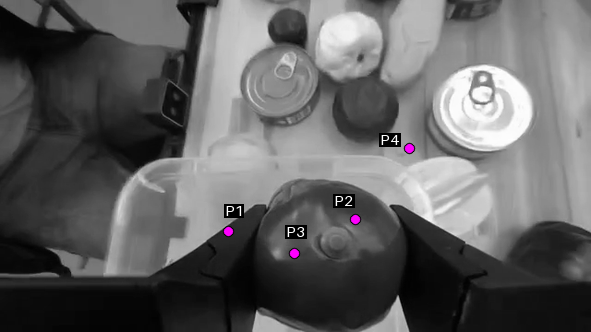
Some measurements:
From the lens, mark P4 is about 12.3in away.
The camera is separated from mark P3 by 2.9in.
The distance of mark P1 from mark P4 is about 10.6in.
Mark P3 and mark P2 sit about 0.7in from each other.
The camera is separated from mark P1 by 3.2in.
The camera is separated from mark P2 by 3.0in.
